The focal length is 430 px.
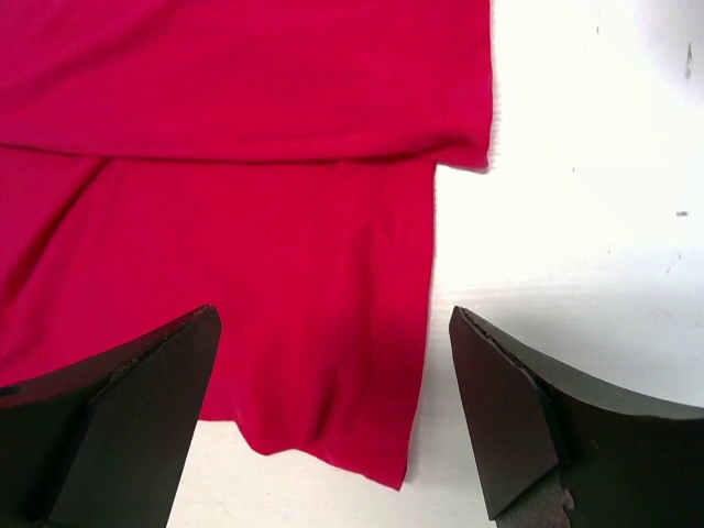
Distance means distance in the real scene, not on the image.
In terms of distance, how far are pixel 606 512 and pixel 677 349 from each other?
7.00 inches

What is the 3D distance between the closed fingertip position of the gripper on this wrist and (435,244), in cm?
10.2

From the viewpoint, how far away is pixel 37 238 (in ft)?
1.040

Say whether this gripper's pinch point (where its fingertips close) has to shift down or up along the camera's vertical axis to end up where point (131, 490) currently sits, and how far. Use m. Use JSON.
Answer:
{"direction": "down", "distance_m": 0.031}

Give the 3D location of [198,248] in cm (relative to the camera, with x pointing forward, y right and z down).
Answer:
(27.4, -9.8, -1.4)

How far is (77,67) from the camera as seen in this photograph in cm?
29.3

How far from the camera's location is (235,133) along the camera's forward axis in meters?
0.260

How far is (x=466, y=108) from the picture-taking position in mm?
221

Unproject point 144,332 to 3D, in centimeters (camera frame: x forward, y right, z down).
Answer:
(29.6, -14.3, 4.3)

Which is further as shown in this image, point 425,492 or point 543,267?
point 425,492

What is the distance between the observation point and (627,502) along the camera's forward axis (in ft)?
0.197

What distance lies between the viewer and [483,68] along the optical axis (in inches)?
8.58

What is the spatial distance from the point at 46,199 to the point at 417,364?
28.8cm

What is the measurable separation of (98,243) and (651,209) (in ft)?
1.097

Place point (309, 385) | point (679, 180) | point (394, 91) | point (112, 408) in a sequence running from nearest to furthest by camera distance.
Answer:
point (112, 408)
point (679, 180)
point (394, 91)
point (309, 385)

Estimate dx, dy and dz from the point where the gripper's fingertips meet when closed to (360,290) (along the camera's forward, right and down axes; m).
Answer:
(0.095, 0.011, -0.005)

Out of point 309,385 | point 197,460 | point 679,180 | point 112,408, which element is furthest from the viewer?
point 197,460

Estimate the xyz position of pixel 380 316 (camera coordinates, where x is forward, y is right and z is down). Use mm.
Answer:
(243, 16, 26)

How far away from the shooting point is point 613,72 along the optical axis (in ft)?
0.662

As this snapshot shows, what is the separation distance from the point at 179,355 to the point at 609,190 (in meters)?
0.202

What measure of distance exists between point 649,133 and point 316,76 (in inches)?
6.77

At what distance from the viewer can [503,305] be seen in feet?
0.735

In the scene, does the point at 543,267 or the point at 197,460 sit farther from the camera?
the point at 197,460

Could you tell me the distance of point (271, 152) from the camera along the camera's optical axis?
25.6 cm

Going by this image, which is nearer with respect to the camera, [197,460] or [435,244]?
[435,244]

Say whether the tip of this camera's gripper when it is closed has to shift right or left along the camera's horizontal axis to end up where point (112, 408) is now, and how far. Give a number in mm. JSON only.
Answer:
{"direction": "left", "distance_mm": 41}
